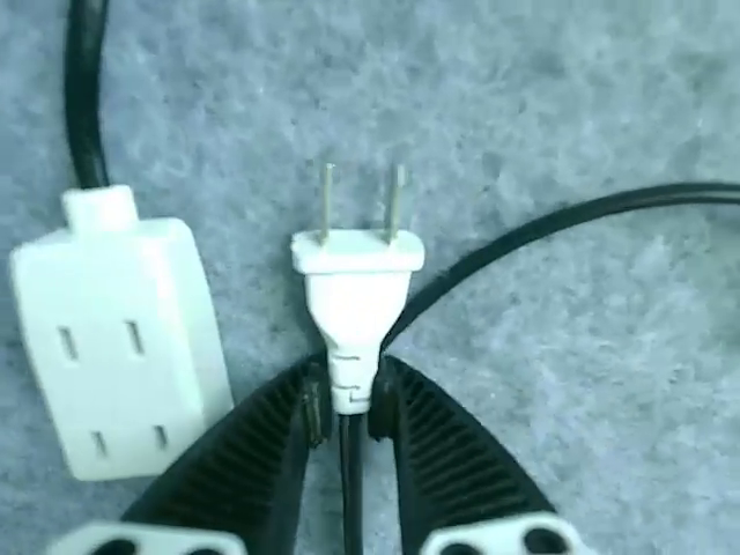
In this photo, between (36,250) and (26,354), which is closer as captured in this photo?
(36,250)

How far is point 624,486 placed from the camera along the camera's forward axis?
0.133m

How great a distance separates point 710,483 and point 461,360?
0.249 feet

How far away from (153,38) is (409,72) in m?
0.046

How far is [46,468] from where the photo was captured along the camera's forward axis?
5.01 inches

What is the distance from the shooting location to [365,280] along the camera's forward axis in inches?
4.03

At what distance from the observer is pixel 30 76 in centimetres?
9.5

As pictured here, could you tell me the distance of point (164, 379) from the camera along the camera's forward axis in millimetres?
102

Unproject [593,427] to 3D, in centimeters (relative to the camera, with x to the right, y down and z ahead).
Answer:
(5.1, 3.6, 12.6)

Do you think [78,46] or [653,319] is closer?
[78,46]

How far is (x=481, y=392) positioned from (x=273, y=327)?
0.050 meters

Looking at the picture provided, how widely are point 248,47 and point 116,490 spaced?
0.109m

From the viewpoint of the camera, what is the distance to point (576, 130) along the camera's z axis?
10.1 cm

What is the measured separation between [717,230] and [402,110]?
7.0 centimetres

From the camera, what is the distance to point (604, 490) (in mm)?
134

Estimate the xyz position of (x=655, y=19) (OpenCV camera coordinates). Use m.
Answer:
(0.049, -0.046, 0.094)

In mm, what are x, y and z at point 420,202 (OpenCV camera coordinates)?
(7, -15, 105)

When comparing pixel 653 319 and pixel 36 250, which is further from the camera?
pixel 653 319

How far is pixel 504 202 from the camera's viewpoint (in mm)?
106

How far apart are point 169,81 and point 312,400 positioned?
6.6cm

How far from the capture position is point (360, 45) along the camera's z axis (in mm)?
94
